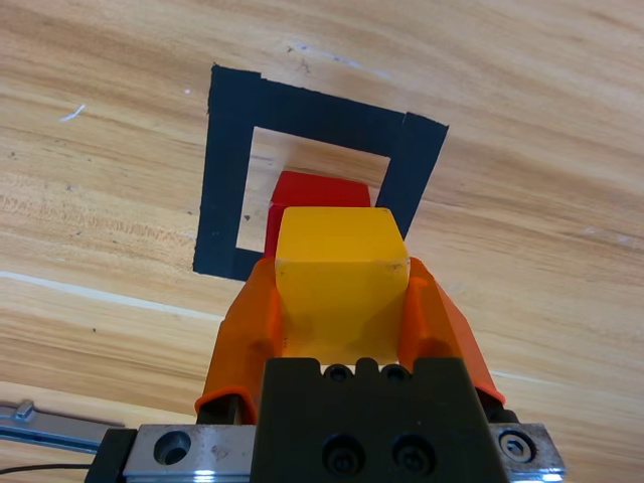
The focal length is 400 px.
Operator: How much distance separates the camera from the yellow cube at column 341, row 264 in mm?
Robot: 119
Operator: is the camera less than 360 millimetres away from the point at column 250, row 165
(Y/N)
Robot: Y
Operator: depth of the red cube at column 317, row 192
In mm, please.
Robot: 165
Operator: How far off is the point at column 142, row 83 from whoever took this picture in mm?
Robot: 165
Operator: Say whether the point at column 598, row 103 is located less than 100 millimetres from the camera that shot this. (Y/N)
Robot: N
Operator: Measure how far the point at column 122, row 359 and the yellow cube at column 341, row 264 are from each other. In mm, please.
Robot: 191
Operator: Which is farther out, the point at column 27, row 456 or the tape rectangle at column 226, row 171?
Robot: point at column 27, row 456
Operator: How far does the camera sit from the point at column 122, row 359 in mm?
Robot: 244
